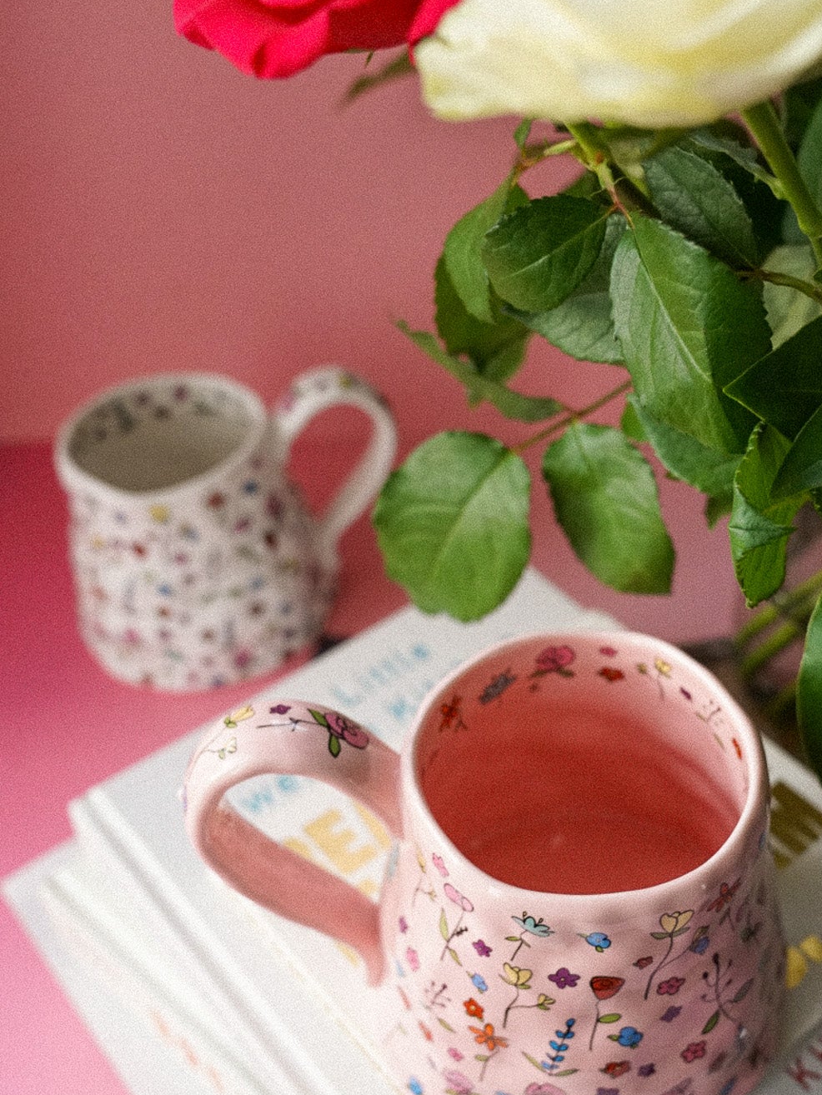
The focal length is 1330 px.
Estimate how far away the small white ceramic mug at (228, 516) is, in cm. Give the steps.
Endpoints: (54, 454), (395, 454)
Real size ≈ 15.9 cm
Size in pixels = 395 - 54 = 341 px
Distance from the camera = focal length × real size / size in pixels = 1330 × 15.9 / 341 = 62.0 cm
